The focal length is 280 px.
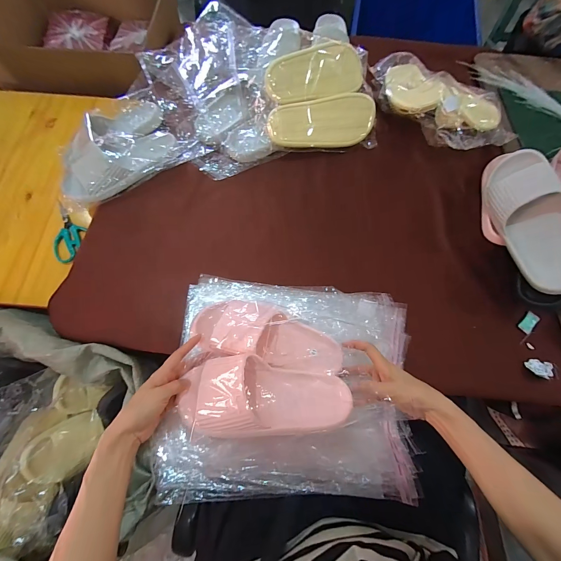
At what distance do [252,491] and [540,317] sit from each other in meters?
0.616

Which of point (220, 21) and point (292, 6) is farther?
point (292, 6)

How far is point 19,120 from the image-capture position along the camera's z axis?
30.10 inches

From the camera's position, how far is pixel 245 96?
0.622 meters

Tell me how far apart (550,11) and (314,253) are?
3.392ft

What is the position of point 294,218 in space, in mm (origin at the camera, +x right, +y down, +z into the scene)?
(32, -138, 624)

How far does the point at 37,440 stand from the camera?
1.609 ft

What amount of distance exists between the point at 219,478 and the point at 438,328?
0.495 m

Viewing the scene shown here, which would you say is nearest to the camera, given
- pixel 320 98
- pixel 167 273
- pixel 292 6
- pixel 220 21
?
pixel 167 273

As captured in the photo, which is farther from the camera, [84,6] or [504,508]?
[84,6]

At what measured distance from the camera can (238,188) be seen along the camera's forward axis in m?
0.638

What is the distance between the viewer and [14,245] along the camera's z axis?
62.4cm

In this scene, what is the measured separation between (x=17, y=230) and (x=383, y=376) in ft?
2.733

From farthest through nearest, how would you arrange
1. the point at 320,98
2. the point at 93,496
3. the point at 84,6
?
the point at 84,6 > the point at 320,98 > the point at 93,496

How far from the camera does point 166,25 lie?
2.600 feet

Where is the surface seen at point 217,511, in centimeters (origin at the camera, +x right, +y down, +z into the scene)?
(-9.9, 35.9, 43.2)

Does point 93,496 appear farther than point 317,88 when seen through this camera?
No

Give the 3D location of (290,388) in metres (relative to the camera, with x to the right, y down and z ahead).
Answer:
(0.015, 0.154, 0.394)

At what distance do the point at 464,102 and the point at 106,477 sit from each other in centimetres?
89.7

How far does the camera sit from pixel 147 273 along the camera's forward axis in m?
0.556

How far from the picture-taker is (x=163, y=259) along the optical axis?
1.838 ft

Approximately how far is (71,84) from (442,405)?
1.347 m

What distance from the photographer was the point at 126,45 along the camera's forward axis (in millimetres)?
963
